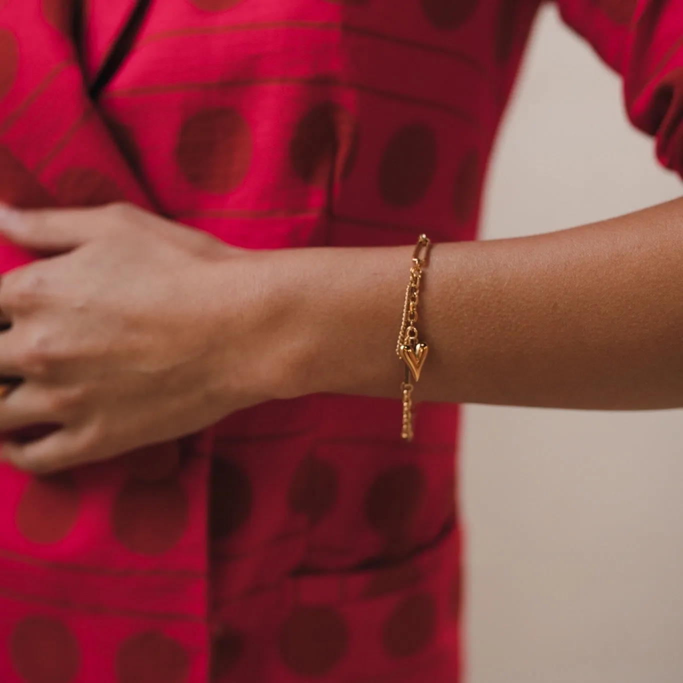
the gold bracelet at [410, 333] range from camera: 0.390 m
